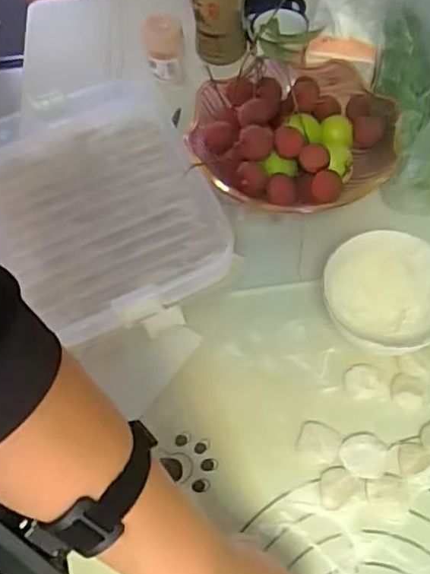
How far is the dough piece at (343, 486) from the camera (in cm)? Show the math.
Edges: (318, 489), (362, 489)
Real size ~ 4.0 cm
Size in the image = 362 - 318 = 44 px
Focal length ~ 590 px
Depth = focal length * real size / size in the image = 590 * 4.0 / 44 = 53.6 cm
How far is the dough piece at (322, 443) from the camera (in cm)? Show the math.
Edges: (298, 437), (339, 450)
Real size ~ 4.0 cm
Size in the image = sqrt((339 - 298)**2 + (450 - 437)**2) = 43 px
Depth = focal length * real size / size in the image = 590 * 4.0 / 43 = 54.9 cm
